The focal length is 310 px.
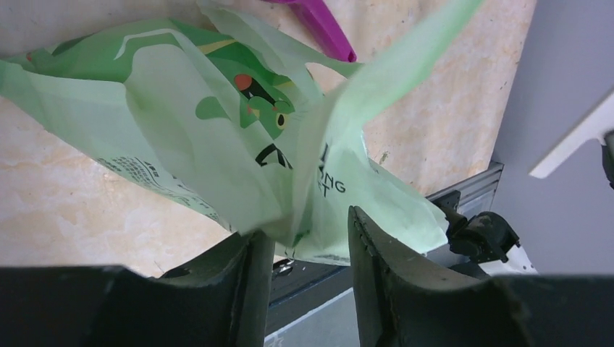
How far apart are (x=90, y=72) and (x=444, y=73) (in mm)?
490

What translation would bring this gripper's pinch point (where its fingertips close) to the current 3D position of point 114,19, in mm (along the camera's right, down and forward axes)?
(-145, -133, 78)

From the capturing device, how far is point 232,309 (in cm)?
6.9

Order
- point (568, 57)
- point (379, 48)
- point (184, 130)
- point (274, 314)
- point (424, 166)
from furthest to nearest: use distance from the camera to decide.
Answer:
point (568, 57) → point (424, 166) → point (274, 314) → point (379, 48) → point (184, 130)

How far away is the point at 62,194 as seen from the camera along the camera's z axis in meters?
0.247

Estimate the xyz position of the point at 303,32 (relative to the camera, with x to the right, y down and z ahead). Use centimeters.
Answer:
(-0.9, -14.6, 32.4)

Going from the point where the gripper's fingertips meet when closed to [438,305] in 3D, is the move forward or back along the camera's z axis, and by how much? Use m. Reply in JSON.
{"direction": "back", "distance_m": 0.102}

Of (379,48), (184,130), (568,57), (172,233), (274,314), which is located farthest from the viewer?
(568,57)

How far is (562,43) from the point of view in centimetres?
64.1

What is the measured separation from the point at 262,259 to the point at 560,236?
0.879 metres

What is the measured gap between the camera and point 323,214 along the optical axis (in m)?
0.141

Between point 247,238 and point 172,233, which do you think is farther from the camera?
point 172,233

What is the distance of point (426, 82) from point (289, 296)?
1.272ft

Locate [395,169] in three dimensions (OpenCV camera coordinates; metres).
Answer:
(0.138, -0.006, 0.517)

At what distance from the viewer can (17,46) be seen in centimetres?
20.3

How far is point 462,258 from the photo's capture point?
0.801 meters

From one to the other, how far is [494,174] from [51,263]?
0.869 metres

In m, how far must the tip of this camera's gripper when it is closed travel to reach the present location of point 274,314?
0.358

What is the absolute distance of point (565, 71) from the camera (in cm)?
64.8

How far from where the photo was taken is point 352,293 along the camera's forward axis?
563mm

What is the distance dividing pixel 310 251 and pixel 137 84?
112mm

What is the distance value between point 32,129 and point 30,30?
0.067 metres

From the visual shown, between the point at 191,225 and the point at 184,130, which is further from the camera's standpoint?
the point at 191,225

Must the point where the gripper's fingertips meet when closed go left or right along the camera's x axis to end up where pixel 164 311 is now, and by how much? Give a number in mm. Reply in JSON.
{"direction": "left", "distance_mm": 21}

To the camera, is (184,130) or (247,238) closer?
(247,238)

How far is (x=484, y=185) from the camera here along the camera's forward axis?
0.775 m

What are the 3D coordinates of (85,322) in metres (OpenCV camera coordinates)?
(-0.022, 0.014, 0.030)
